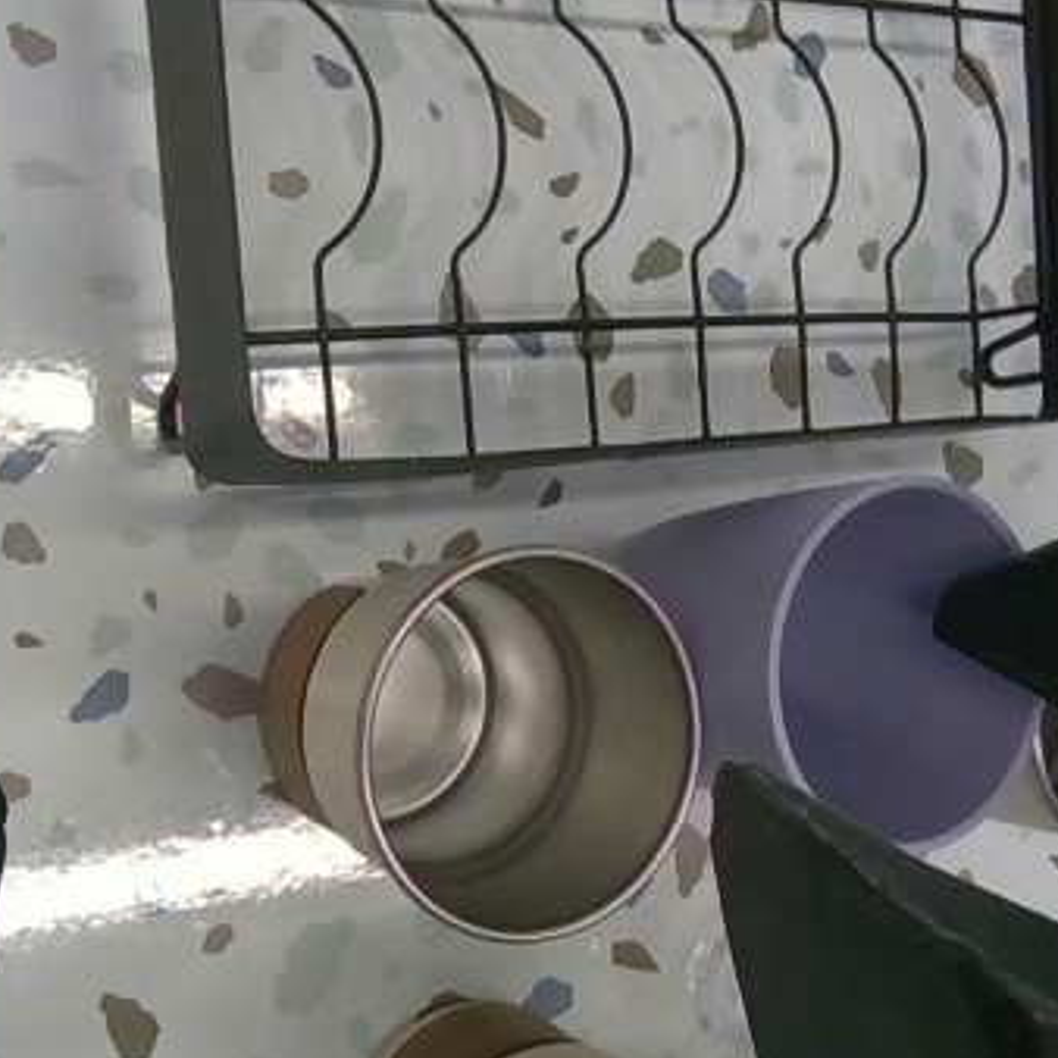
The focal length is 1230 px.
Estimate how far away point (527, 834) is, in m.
0.279
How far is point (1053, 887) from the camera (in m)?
0.423
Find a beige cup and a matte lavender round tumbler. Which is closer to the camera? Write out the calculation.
Beige cup: at (486, 715), depth ≈ 30.6 cm
Matte lavender round tumbler: at (743, 580), depth ≈ 25.1 cm
Depths: 25.1 < 30.6
Closer to the camera: matte lavender round tumbler
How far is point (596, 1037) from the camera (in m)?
0.344
